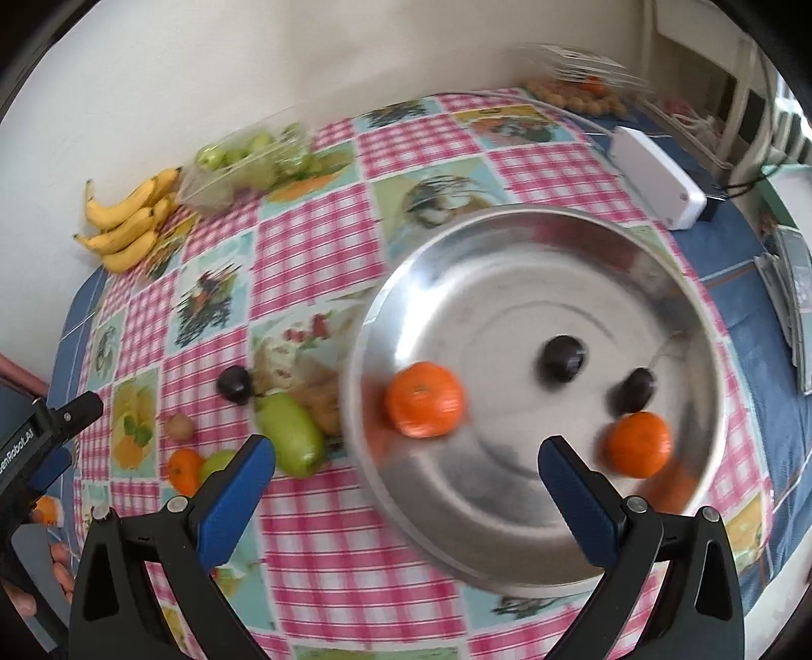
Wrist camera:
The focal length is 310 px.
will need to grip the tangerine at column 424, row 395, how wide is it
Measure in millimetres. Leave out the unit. 40
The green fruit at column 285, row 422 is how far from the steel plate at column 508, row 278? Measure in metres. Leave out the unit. 0.172
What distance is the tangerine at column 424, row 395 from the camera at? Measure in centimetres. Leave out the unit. 15.3
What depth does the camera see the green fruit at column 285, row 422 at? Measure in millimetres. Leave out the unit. 165
